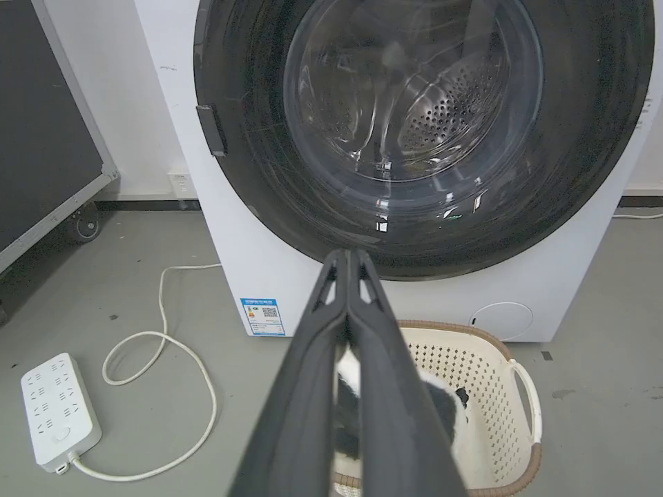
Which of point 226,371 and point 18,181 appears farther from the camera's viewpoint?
point 18,181

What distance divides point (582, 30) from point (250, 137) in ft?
1.232

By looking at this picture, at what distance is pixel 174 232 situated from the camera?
1135 mm

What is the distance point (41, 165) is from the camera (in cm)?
91.4

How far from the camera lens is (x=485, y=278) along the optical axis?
539mm

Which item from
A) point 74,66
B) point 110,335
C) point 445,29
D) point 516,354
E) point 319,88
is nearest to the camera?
point 445,29

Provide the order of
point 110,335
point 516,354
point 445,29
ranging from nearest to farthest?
point 445,29
point 516,354
point 110,335

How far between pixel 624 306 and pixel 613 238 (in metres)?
0.271

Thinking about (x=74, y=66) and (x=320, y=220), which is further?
(x=74, y=66)

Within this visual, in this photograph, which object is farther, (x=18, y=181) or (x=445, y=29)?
(x=18, y=181)

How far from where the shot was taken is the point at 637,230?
894 mm

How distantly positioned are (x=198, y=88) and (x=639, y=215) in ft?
4.046

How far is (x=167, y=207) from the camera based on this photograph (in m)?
1.257

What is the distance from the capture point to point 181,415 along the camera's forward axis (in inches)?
24.93

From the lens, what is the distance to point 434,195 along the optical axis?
0.487 meters

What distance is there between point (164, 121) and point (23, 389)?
76.3 cm

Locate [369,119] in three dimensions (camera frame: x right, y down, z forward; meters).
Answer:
(0.050, -0.173, 0.446)

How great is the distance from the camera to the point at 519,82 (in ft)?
1.230

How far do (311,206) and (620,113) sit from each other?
374 millimetres

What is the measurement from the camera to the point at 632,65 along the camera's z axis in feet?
0.966

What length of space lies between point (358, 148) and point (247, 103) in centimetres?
15.6

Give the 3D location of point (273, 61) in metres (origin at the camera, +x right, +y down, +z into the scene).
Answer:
(-0.067, -0.217, 0.390)

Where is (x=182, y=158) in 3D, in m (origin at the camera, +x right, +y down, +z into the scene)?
(-0.482, -0.293, 1.126)
